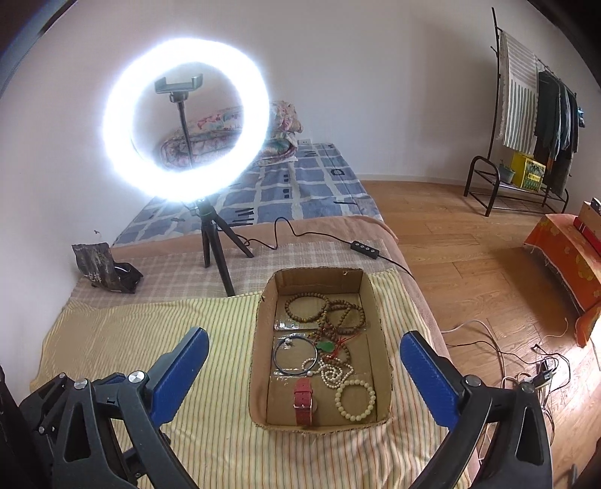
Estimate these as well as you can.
**Question:** From the camera's point of view, is pixel x=136, y=317 or pixel x=378, y=431 farther away?
**Answer:** Pixel x=136, y=317, I'd say.

**Question:** From the camera's point of view, is pixel x=395, y=228 or pixel x=384, y=318 farther away?
**Answer:** Pixel x=395, y=228, I'd say.

**Question:** From the camera's point of view, is pixel x=337, y=407 or pixel x=170, y=326 farther away?
**Answer:** Pixel x=170, y=326, I'd say.

**Question:** Straight-line distance, pixel x=170, y=326 to pixel x=395, y=228?
**Answer:** About 113.4 cm, straight-line.

